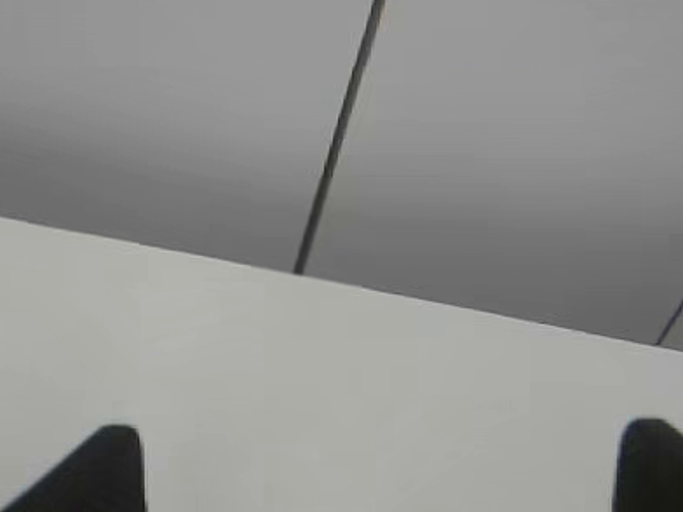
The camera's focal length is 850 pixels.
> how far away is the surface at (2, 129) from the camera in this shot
60.3 cm.
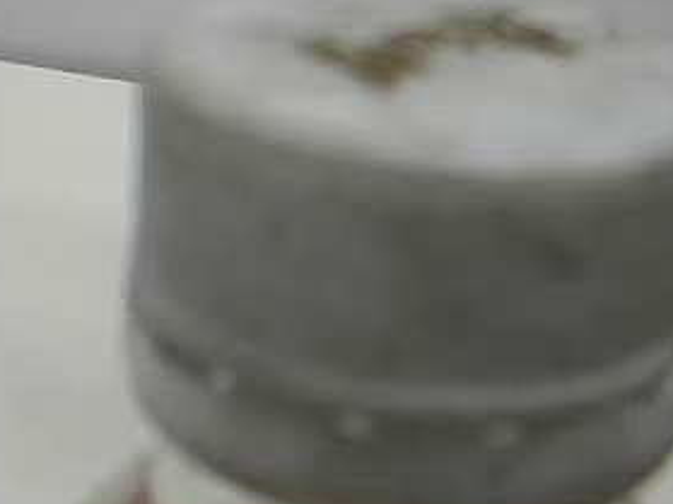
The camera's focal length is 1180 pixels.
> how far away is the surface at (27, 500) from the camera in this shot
29.5 cm.
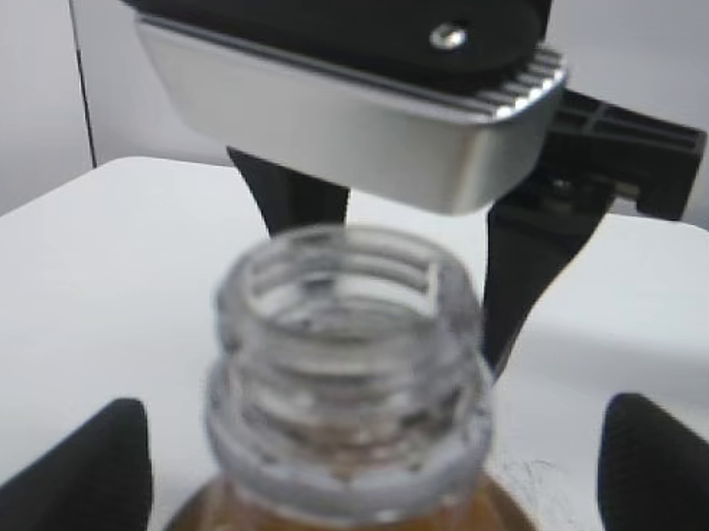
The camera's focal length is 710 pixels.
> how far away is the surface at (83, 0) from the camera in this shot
56.0 cm.
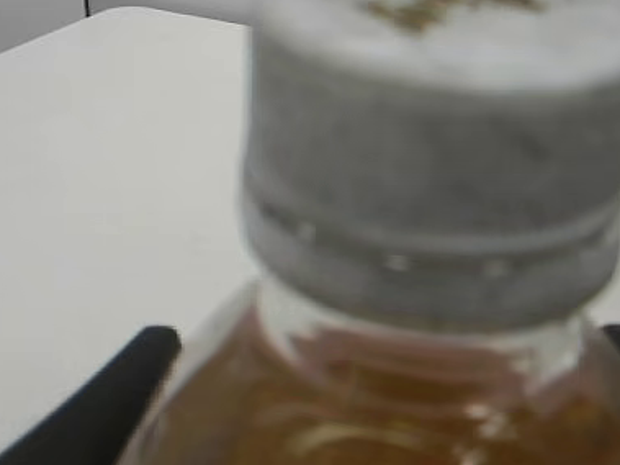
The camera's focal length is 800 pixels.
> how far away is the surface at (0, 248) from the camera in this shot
33.4 cm.
